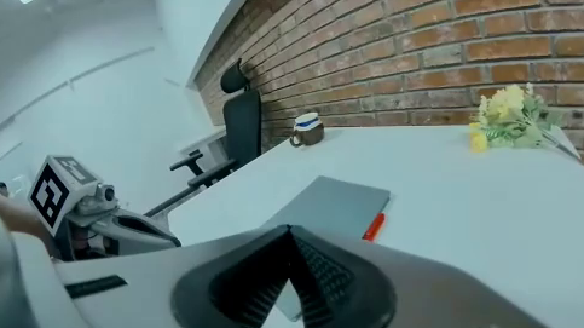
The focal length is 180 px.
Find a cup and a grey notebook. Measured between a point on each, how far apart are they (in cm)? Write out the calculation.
Cup: at (308, 128), depth ≈ 54.9 cm
Grey notebook: at (333, 206), depth ≈ 27.3 cm
Offset in the image plane ≈ 13.5 cm
Depth offset = 54.9 - 27.3 = 27.6 cm
Total distance = √(offset in the image plane² + depth offset²) = √(13.5² + 27.6²) = 30.7 cm
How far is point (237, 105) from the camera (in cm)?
115.3
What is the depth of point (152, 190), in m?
2.127
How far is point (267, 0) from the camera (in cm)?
75.5
